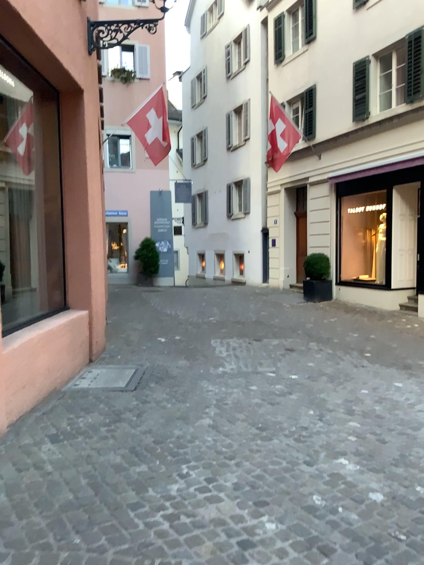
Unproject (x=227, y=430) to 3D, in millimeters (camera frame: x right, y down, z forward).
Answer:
(123, 1160, 3543)

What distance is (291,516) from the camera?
2.42 m

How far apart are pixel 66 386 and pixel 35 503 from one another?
88.0 inches

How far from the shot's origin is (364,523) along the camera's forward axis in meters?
2.39

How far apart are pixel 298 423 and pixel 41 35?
4071mm

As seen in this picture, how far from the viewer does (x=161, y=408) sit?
3986 millimetres

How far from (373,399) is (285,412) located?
1137mm

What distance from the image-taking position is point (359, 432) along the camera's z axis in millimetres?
3707

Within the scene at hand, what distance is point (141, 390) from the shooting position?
4.48 m

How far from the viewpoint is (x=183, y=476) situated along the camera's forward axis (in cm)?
278

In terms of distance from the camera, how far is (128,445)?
3.19 m

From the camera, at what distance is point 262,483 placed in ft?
9.04

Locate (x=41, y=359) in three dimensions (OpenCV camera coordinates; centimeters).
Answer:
(-149, 74, 415)

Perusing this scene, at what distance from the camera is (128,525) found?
2.25 metres

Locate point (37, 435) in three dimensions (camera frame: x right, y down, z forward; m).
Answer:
(-1.23, 1.12, 3.32)
